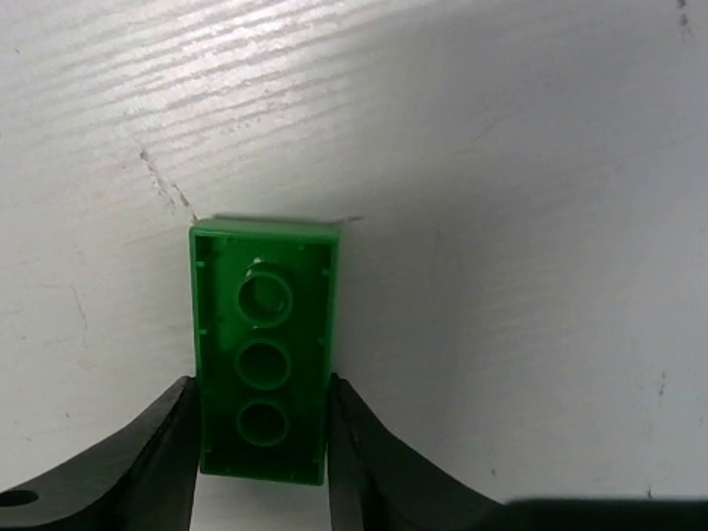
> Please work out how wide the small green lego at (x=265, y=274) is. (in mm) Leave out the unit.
31
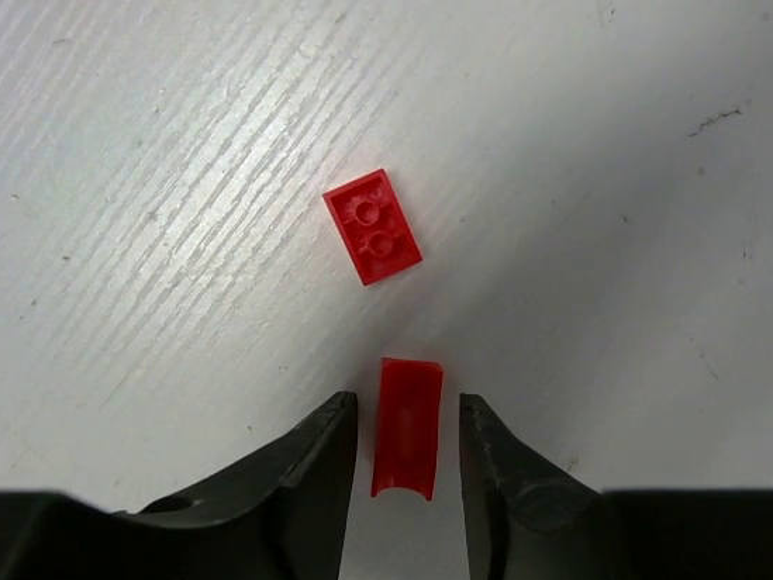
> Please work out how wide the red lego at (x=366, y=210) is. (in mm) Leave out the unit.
16
